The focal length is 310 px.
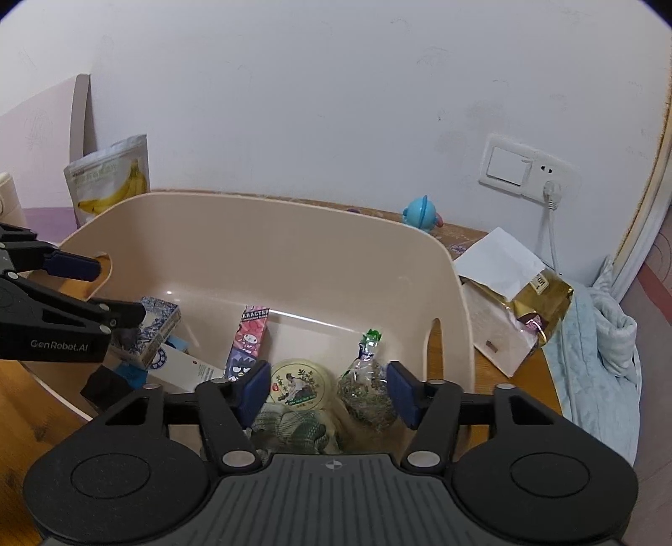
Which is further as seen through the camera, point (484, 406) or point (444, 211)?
point (444, 211)

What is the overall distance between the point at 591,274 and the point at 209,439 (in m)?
0.770

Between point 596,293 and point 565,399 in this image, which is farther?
point 596,293

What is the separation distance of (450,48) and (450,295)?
0.412 metres

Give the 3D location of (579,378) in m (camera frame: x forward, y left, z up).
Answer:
(0.321, -0.337, -0.115)

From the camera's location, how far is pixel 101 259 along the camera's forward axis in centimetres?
23.2

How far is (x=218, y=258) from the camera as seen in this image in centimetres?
27.9

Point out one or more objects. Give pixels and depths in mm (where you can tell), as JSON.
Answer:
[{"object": "beige plastic bin", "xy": [261, 235], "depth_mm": 260}, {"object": "blue toy", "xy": [420, 212], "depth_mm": 418}, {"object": "blue-and-white patterned box", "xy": [158, 319], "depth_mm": 232}, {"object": "green checked cloth", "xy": [294, 429]}, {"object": "round tin", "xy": [300, 384], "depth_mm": 228}, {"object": "cartoon-print box", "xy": [250, 336], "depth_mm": 255}]

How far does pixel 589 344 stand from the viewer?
33.7 cm

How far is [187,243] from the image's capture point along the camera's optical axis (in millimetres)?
272

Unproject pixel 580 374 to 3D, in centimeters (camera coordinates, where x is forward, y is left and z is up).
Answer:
(32.2, -34.1, -11.0)

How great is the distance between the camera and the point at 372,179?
49.8 cm

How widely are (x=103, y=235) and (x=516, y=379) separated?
0.429 metres

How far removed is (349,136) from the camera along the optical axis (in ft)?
1.498

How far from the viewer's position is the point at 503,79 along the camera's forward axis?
348 mm

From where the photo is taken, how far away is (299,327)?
0.295 m

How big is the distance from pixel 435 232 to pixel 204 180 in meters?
0.433

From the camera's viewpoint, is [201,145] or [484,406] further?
[201,145]
